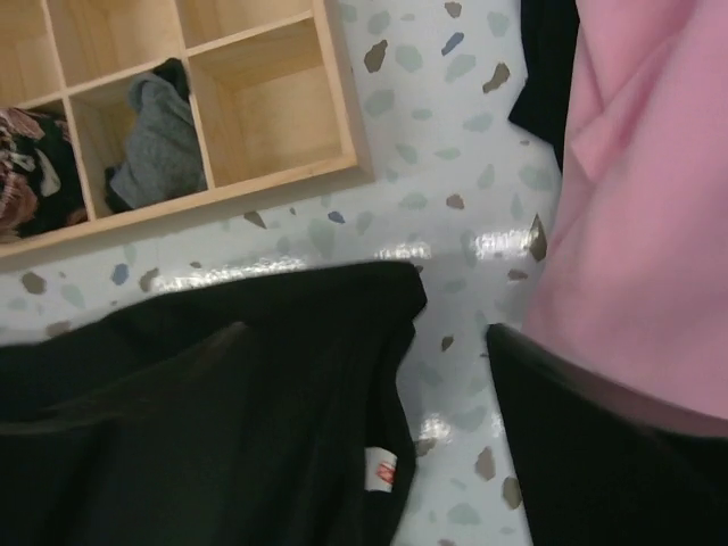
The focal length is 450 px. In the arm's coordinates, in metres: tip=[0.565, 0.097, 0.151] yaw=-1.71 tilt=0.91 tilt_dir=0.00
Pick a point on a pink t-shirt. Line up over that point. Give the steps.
Pink t-shirt: at (637, 204)
Where the gripper would land: (405, 314)
Gap right in the picture ≈ 0.108 m
Gap up in the picture ≈ 0.052 m
Picture right, in the arm's axes = (cos(yaw), sin(yaw)) = (cos(-1.71), sin(-1.71)) = (-0.139, -0.990)
Picture up, in the arm's axes = (-sin(yaw), cos(yaw)) = (0.990, -0.139)
Move = gap right · picture right + gap up · picture up = 0.108 · (-0.139, -0.990) + 0.052 · (0.990, -0.139) = (0.036, -0.114) m
Target = tip + move = (0.565, 0.097) + (0.036, -0.114) = (0.601, -0.017) m
Distance to move = √(0.036² + (-0.114)²) = 0.120 m
Lined up before the move (within 0.02 m)? 0.120 ≥ 0.02, so no
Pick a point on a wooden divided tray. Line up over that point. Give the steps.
Wooden divided tray: at (341, 114)
Where the gripper would land: (405, 314)
Gap right in the picture ≈ -0.026 m
Gap up in the picture ≈ 0.101 m
Picture right, in the arm's axes = (cos(yaw), sin(yaw)) = (cos(-1.71), sin(-1.71)) = (-0.139, -0.990)
Picture up, in the arm's axes = (-sin(yaw), cos(yaw)) = (0.990, -0.139)
Move = gap right · picture right + gap up · picture up = -0.026 · (-0.139, -0.990) + 0.101 · (0.990, -0.139) = (0.104, 0.012) m
Target = tip + move = (0.565, 0.097) + (0.104, 0.012) = (0.669, 0.109) m
Distance to move = √(0.104² + 0.012²) = 0.105 m
Lined up before the move (within 0.02 m)? 0.105 ≥ 0.02, so no
